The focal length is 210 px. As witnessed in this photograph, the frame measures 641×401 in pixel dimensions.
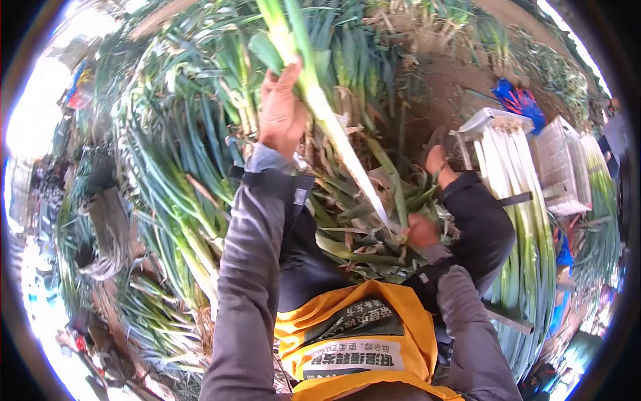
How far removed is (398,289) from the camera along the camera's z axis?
396 mm

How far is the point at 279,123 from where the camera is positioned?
27.3cm

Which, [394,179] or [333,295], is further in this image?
[394,179]

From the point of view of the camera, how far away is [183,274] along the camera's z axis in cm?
65.4

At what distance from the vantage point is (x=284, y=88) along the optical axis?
0.254 metres

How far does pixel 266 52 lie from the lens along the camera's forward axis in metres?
0.245

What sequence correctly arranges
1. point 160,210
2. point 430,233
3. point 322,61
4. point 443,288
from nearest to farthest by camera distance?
point 322,61, point 443,288, point 430,233, point 160,210

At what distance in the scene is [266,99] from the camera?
0.872ft

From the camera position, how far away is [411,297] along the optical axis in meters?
0.380

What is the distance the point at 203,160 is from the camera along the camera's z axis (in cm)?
69.9

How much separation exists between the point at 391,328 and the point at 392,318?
0.88 inches

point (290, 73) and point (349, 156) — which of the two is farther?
point (349, 156)

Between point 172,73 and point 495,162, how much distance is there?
1.445m

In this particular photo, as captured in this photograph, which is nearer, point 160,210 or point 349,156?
point 349,156

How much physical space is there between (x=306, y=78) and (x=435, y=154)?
25.37 inches

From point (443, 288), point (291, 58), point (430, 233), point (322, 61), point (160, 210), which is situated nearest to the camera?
point (291, 58)

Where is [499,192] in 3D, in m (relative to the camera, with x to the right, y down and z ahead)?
(0.577, -0.024, 0.470)

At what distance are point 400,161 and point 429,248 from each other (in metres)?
0.419

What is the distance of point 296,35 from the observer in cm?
21.8

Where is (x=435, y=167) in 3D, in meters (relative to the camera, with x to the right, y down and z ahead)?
(0.442, -0.123, 0.692)

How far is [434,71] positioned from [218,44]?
1151 mm

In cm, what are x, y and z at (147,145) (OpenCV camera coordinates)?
(-68.7, -21.6, 58.2)

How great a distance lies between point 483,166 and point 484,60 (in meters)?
1.062
